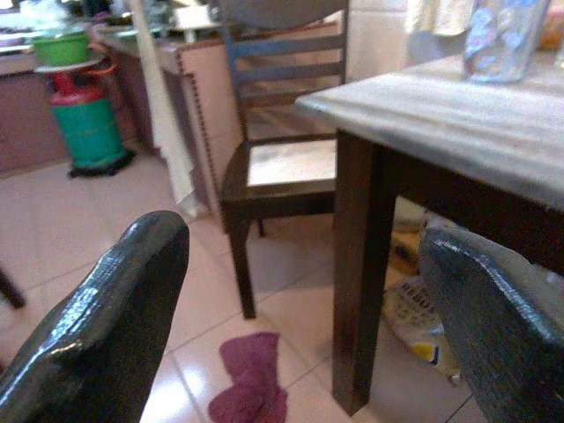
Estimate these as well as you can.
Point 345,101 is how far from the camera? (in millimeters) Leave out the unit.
431

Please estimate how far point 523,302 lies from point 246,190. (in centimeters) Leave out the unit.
82.2

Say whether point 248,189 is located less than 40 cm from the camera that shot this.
No.

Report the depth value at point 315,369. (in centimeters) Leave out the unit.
93.4

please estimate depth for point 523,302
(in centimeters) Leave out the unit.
6.4

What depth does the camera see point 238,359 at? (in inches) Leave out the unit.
38.1

